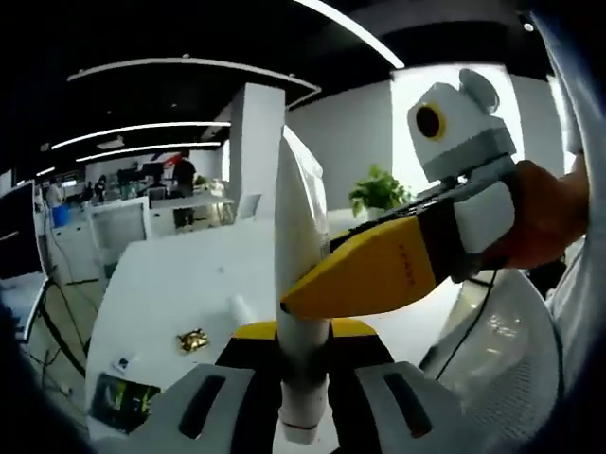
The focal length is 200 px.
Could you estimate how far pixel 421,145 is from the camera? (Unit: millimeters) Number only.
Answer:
123
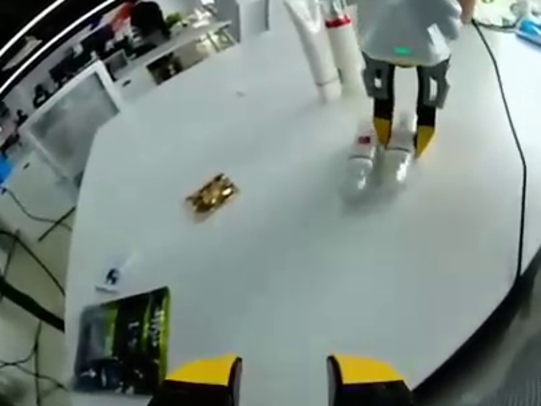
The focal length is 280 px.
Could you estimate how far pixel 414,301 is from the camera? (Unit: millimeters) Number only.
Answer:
192
